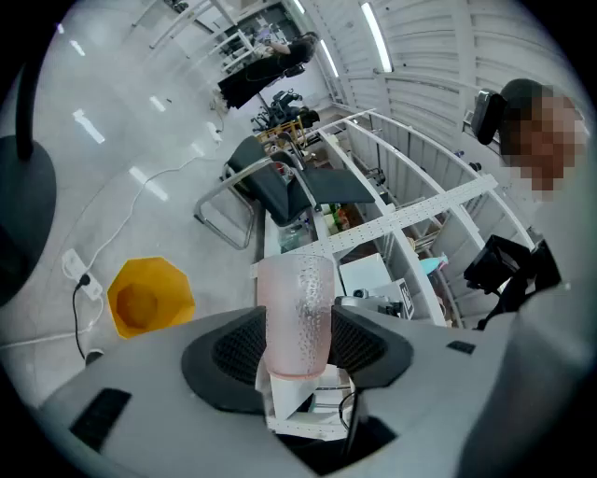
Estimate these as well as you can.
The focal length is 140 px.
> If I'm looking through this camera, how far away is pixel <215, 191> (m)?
0.615
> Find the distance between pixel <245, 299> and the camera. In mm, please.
906
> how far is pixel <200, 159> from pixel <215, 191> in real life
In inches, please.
23.5
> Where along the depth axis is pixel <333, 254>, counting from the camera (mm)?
864
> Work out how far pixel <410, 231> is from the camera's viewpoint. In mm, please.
1311
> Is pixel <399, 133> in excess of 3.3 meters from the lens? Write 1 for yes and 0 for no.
0
